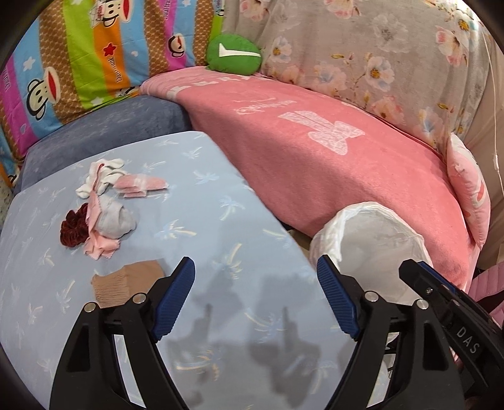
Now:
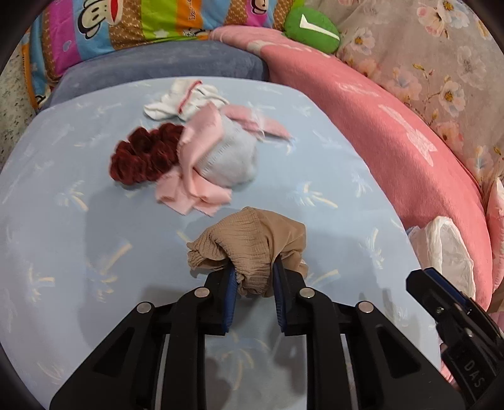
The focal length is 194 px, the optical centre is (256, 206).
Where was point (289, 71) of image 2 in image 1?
[199, 111]
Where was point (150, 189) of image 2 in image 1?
[82, 247]
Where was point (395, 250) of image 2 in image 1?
[265, 258]
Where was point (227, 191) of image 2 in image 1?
[115, 241]
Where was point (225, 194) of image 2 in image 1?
[113, 244]
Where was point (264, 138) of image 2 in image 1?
[146, 194]
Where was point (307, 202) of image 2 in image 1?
[170, 237]
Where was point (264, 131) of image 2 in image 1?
[145, 190]
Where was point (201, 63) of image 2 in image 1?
[126, 127]
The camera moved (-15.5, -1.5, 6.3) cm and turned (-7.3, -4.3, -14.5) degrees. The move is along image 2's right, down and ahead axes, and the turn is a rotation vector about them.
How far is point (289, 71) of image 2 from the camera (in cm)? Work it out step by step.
In image 1: (199, 111)
Lens distortion: too large to triangulate
Estimated depth ≈ 47.8 cm
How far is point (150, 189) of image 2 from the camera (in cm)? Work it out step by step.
In image 1: (82, 247)
Lens distortion: too large to triangulate
Estimated depth ≈ 15.9 cm
